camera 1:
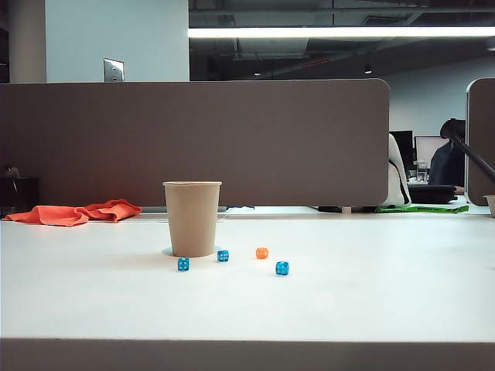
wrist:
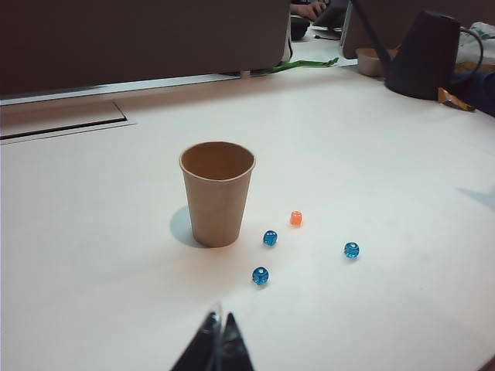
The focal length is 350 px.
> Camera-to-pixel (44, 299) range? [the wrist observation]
about 12.0 inches
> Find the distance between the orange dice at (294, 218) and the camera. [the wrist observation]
about 16.1 inches
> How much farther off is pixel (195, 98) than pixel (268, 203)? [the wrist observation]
about 10.9 inches
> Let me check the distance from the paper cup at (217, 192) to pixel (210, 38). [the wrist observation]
about 21.2 inches
